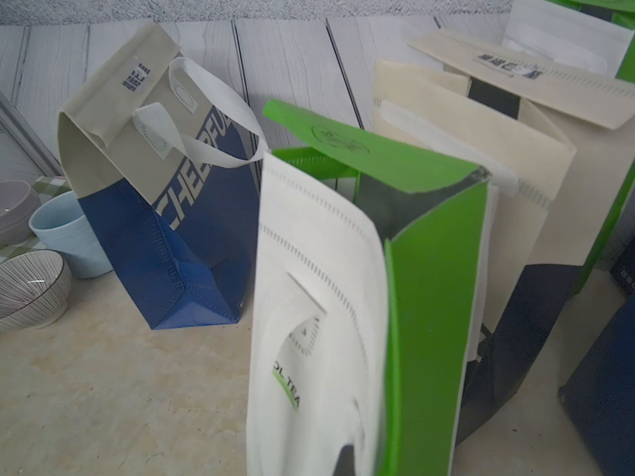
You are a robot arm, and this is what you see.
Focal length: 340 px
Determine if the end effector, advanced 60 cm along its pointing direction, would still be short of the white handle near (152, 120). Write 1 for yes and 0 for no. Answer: 0
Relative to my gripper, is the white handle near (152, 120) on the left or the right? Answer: For the white handle near (152, 120), it's left.
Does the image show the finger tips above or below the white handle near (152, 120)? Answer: In the image, the finger tips are below the white handle near (152, 120).
